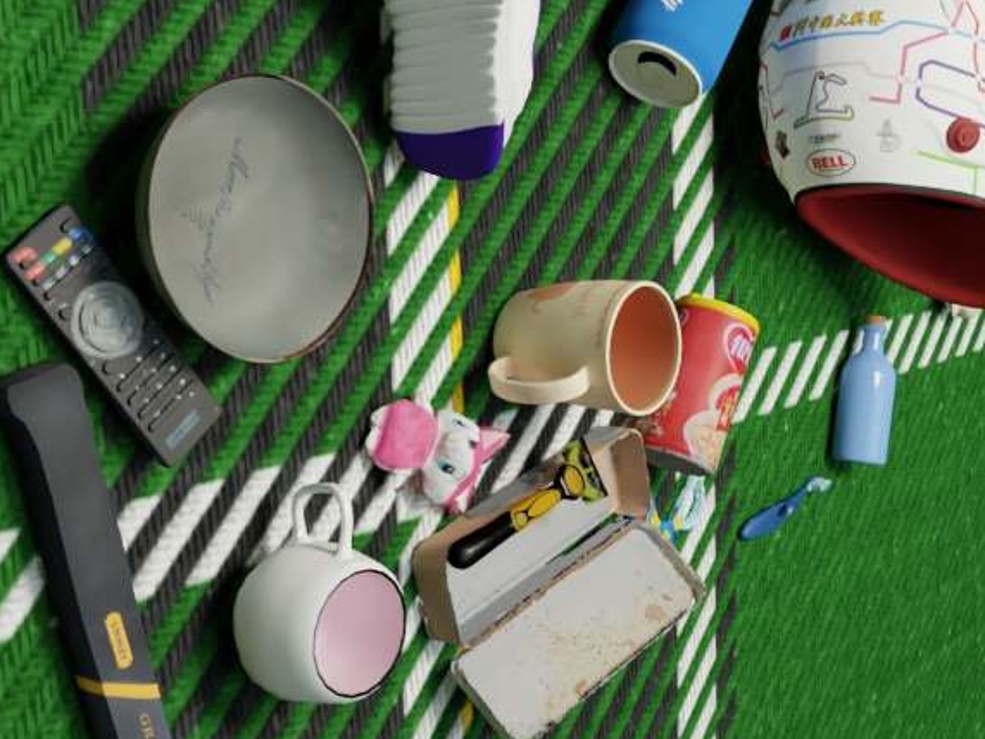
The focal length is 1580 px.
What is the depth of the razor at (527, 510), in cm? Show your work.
Edges: (446, 555), (600, 474)
Physical size across the line of sight ≈ 11.1 cm
Size in pixels = √((600 - 446)² + (555 - 474)²) = 174 px
Distance = focal length × physical size / size in pixels = 1580 × 11.1 / 174 = 100.8 cm
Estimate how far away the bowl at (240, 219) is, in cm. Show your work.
Edges: (257, 74), (257, 363)
Physical size across the line of sight ≈ 15.1 cm
Size in pixels = 363 - 74 = 289 px
Distance = focal length × physical size / size in pixels = 1580 × 15.1 / 289 = 82.6 cm
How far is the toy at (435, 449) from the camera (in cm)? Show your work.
Edges: (371, 415), (488, 462)
Physical size across the line of sight ≈ 7.8 cm
Size in pixels = √((488 - 371)² + (462 - 415)²) = 126 px
Distance = focal length × physical size / size in pixels = 1580 × 7.8 / 126 = 97.8 cm
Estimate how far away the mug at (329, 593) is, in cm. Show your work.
Edges: (318, 482), (318, 703)
Physical size across the line of sight ≈ 12.3 cm
Size in pixels = 703 - 482 = 221 px
Distance = focal length × physical size / size in pixels = 1580 × 12.3 / 221 = 87.9 cm
